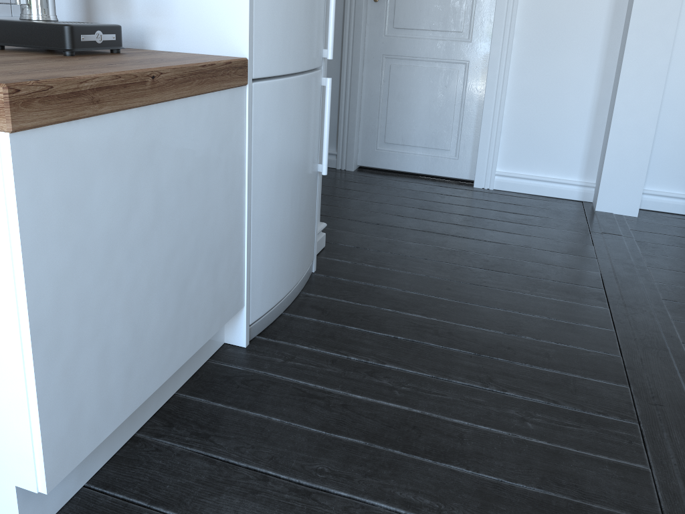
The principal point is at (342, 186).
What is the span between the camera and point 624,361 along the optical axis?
73.4 inches

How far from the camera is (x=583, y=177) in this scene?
140 inches

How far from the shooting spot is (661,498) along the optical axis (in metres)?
1.32

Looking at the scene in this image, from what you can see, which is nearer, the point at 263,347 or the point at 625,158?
the point at 263,347

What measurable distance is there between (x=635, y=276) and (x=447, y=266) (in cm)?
80

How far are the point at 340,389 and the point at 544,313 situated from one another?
903mm

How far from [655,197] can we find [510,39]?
1251mm

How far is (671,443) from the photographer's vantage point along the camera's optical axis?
1.49 meters

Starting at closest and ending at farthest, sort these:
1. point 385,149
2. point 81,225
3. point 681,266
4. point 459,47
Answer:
1. point 81,225
2. point 681,266
3. point 459,47
4. point 385,149

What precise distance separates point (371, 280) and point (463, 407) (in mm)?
804

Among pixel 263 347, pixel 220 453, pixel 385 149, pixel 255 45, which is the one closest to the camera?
pixel 220 453

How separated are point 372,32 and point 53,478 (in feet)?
10.4

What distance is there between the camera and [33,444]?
3.41 ft

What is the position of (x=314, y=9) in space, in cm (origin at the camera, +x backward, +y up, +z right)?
(-193, 58, -9)

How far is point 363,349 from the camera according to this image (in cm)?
184

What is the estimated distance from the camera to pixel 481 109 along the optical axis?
12.1ft

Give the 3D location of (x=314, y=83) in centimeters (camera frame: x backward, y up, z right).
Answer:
(-203, 35, -10)

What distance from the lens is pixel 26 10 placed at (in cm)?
140

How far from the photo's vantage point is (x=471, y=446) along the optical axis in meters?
1.45

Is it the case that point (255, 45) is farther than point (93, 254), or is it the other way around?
point (255, 45)

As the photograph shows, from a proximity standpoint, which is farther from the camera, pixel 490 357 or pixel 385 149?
pixel 385 149

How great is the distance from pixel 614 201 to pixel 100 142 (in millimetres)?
3013

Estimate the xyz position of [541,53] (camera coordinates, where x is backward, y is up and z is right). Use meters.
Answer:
(-3.44, 0.78, 1.16)
